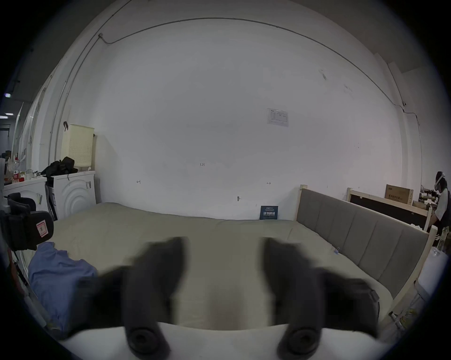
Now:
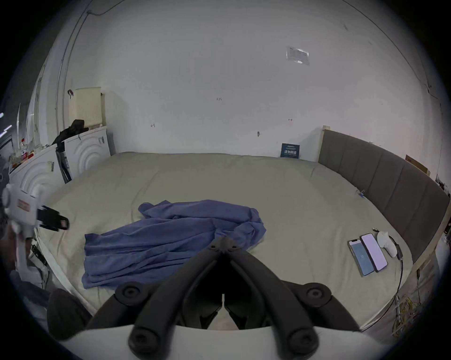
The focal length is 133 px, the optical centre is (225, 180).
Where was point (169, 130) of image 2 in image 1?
[153, 189]
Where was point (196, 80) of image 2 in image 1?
[182, 143]
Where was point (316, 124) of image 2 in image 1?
[294, 184]
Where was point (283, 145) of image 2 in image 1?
[262, 207]
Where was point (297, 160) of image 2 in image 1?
[275, 221]
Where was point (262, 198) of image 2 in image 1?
[238, 272]
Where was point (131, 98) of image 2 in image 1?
[121, 149]
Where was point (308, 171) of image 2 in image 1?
[285, 235]
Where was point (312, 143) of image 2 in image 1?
[291, 202]
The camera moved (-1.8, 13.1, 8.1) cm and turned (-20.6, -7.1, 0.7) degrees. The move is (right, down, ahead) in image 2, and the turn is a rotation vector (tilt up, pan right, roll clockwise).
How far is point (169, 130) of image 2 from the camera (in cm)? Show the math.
Match in image 1: (153, 189)
Lens distortion: too large to triangulate
Depth ≈ 110.1 cm
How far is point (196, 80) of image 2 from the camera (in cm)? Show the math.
Match in image 1: (182, 143)
Lens distortion: too large to triangulate
Depth ≈ 89.1 cm
